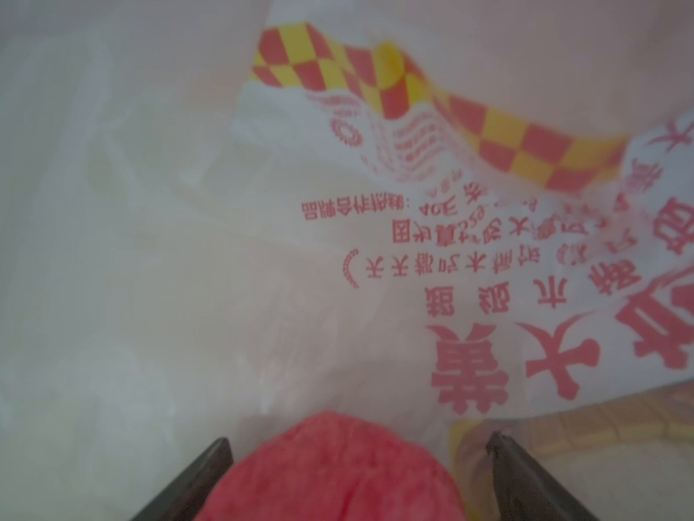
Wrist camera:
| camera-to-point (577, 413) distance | 0.09 m |
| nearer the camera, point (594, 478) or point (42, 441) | Point (594, 478) |
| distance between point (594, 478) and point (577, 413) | 0.02 m |
